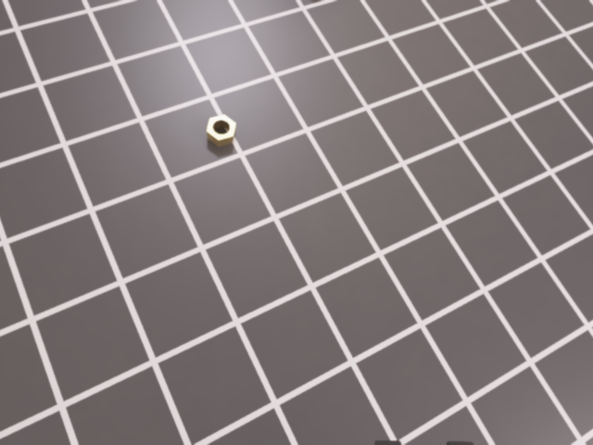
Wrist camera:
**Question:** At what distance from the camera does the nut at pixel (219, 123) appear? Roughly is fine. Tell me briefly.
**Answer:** Looks like 255 mm.

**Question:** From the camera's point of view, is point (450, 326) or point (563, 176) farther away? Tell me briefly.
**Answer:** Probably point (563, 176).

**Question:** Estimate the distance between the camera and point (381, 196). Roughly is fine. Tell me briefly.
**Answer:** 256 mm.

